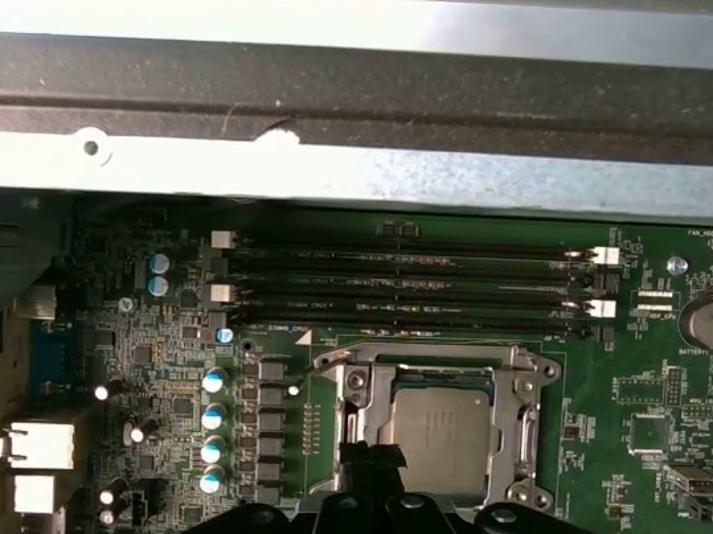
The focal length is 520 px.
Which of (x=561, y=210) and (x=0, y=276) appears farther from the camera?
(x=0, y=276)

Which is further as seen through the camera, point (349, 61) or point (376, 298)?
point (376, 298)

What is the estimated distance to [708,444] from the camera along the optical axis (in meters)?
0.228

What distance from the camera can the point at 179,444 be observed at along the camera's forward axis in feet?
0.701

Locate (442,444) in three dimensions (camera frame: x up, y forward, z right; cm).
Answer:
(-7.2, 21.2, 3.5)

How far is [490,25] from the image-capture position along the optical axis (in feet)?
0.760

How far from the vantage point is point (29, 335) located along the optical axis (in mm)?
195

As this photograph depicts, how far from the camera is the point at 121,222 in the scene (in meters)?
0.208

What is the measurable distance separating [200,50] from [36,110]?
0.071 feet

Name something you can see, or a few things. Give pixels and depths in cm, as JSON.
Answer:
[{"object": "green motherboard", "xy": [654, 455], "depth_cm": 22.7}]

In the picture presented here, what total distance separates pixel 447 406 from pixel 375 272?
0.200 feet

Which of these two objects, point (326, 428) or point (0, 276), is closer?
point (0, 276)

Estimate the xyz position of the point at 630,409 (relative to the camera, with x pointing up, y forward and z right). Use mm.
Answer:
(-61, 225, 116)

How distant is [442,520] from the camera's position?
10.5 centimetres

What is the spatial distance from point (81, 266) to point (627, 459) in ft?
0.798

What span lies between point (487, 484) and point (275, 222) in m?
0.137

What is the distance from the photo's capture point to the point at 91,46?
0.061 meters

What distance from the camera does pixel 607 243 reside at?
222mm
